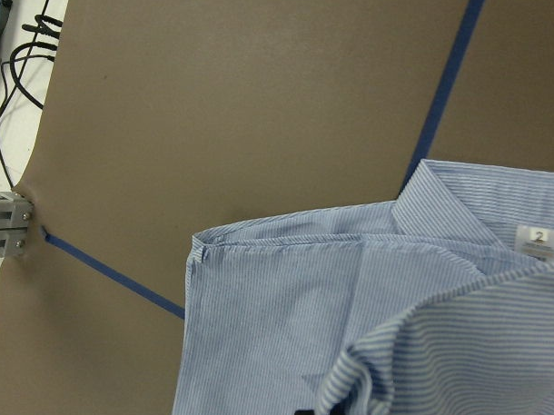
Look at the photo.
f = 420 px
Judging by eye, the surface at (110,108) is 17 inches from the camera.
The distance of the surface at (449,400) from the surface at (181,377) is about 11 inches.
The depth at the surface at (181,377) is 16 inches.
The distance between the lens and the surface at (449,400) is 8 inches.
The surface at (123,308) appears at a camera distance of 17 inches.
The camera's distance to the surface at (400,161) comes out to 12 inches.
